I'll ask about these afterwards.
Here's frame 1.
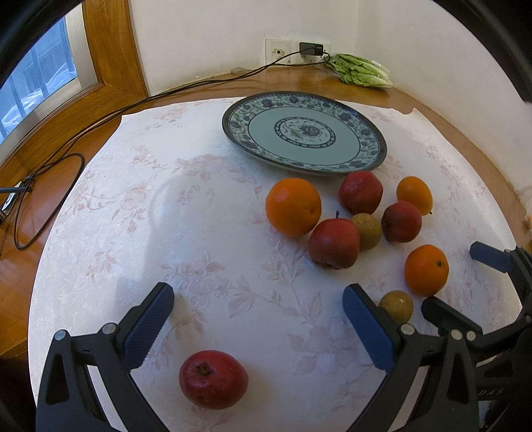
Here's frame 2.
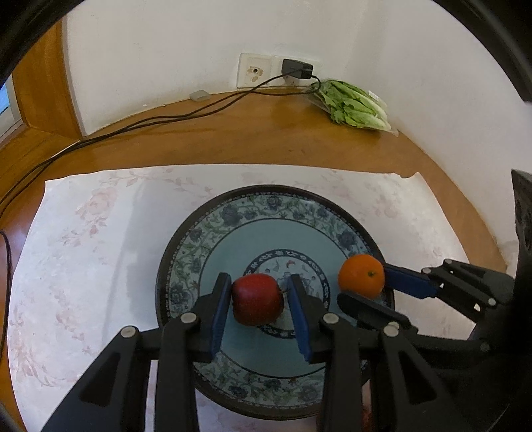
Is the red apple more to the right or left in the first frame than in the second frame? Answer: right
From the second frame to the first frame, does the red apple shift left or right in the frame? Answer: right
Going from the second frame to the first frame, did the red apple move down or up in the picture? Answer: up
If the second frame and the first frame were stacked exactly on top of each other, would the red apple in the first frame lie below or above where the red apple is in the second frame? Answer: above
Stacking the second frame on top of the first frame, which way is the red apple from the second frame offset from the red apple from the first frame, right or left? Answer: left
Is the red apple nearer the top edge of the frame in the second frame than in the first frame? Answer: no
